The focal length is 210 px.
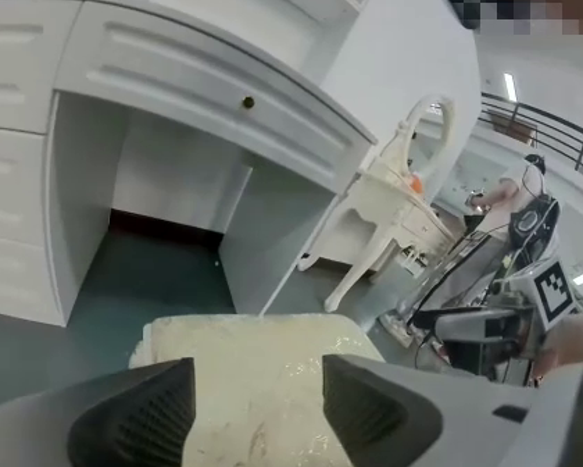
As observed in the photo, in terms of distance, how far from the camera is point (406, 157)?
1387 millimetres

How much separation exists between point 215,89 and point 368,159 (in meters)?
1.23

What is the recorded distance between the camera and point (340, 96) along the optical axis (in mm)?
1028

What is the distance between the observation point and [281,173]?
788 millimetres

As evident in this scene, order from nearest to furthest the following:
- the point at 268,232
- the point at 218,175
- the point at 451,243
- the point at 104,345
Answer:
1. the point at 104,345
2. the point at 268,232
3. the point at 218,175
4. the point at 451,243

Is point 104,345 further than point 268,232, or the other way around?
point 268,232

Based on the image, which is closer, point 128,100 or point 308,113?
point 128,100

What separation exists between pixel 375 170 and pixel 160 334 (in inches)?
54.77

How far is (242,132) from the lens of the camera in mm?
353

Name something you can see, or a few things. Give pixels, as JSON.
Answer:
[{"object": "dressing table", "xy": [181, 45]}]

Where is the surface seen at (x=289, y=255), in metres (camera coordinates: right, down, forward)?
(-0.006, 0.065, 0.637)

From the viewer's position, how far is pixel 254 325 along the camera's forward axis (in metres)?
0.24

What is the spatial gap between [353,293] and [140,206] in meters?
1.60

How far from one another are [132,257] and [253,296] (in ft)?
1.85

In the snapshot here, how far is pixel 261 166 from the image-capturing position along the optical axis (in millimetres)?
939

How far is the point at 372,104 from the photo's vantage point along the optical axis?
1138 millimetres

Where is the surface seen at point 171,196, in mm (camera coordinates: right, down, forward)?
(-571, -191, 914)

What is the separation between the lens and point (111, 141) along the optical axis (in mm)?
541
